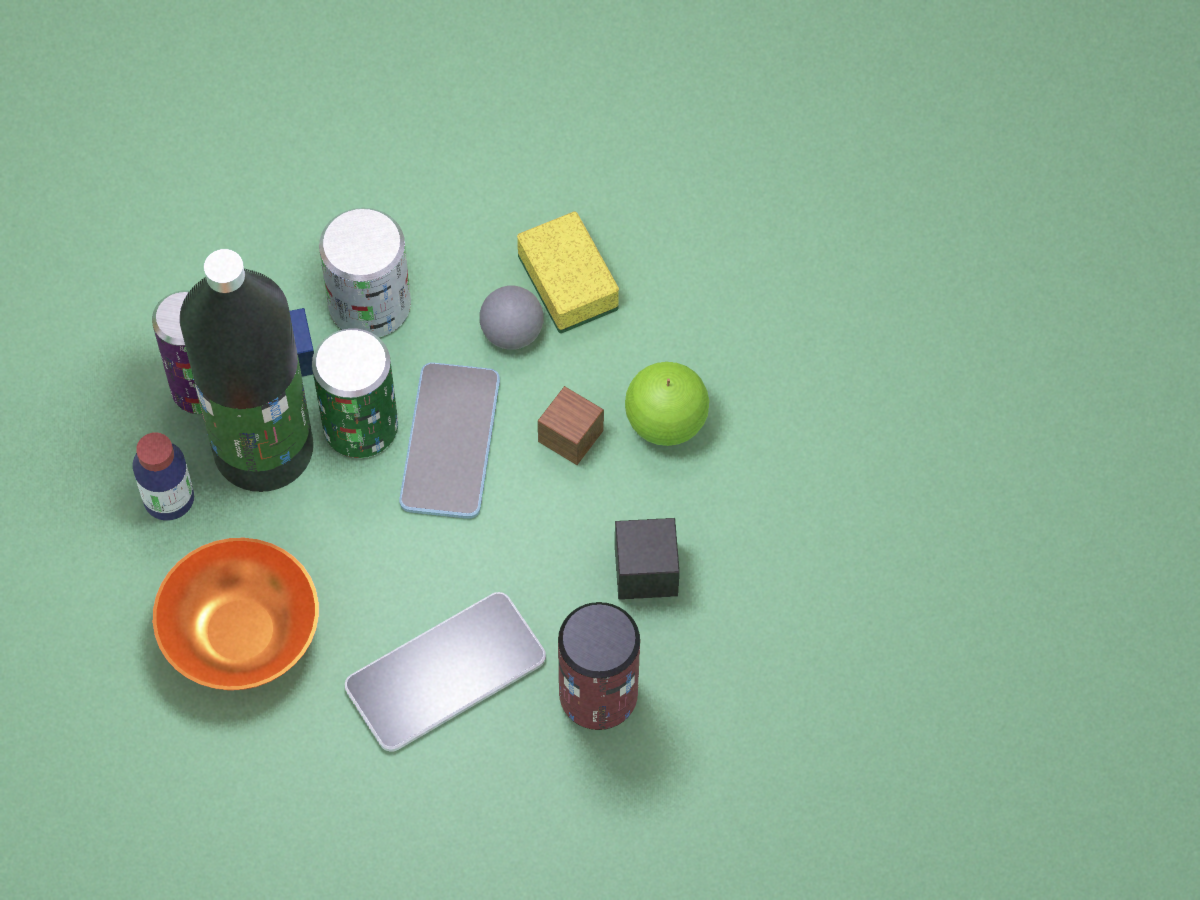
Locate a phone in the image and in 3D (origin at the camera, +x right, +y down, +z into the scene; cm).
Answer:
[444, 671], at (-13.0, 18.6, 241.5)

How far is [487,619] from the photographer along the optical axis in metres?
2.44

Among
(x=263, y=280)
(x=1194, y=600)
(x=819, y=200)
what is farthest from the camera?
(x=819, y=200)

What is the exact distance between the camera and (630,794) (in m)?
2.38

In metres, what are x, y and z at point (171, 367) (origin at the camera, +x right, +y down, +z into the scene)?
(-0.366, -0.070, 2.460)

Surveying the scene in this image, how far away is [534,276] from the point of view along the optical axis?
2.57m

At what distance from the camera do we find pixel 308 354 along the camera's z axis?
2517mm

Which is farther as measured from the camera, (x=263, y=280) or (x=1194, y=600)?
(x=1194, y=600)

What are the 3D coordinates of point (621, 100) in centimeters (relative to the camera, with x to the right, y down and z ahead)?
(2.0, -32.6, 268.4)

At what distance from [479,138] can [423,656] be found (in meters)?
0.52

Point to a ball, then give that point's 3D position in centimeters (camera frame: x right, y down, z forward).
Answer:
[511,317], at (-7.7, -11.6, 251.8)

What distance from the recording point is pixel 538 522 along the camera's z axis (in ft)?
8.16

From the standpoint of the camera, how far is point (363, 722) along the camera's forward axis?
2403 mm

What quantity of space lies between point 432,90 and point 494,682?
602mm

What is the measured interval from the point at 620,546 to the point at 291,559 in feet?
0.91

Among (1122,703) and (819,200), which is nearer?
(1122,703)

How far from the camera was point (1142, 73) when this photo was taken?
270.1cm

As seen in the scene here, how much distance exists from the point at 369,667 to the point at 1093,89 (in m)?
0.88

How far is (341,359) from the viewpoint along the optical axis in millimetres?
2420
